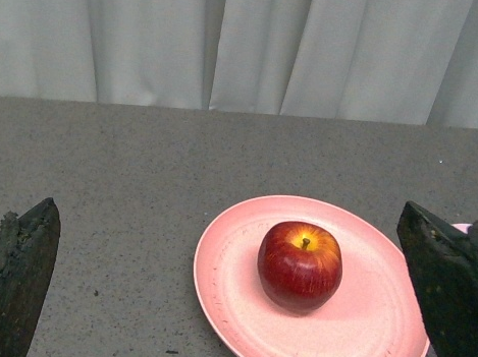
Q: What is the depth gap between the gripper fingertips and the plate located at x=366, y=332, along the approach direction only? Tell me briefly.
A: Looks like 15.7 centimetres.
Q: The gripper should point straight at the plate located at x=366, y=332. How far must it move in each in-plane direction? Tell me briefly.
A: The offset is 15.7 centimetres right and 27.7 centimetres down.
Q: Need the left-right offset of the apple located at x=298, y=260 wrt the fingertips. Tell me briefly.
A: Something like 8.8 centimetres right.
Q: What is the projected distance from the fingertips to the apple located at x=298, y=260 along the approach direction? Tell me briefly.
A: 17.8 centimetres ahead.
Q: Based on the hand-eye camera, up or down to aim at the apple located at x=298, y=260? Tell me briefly.
A: Looks like down.
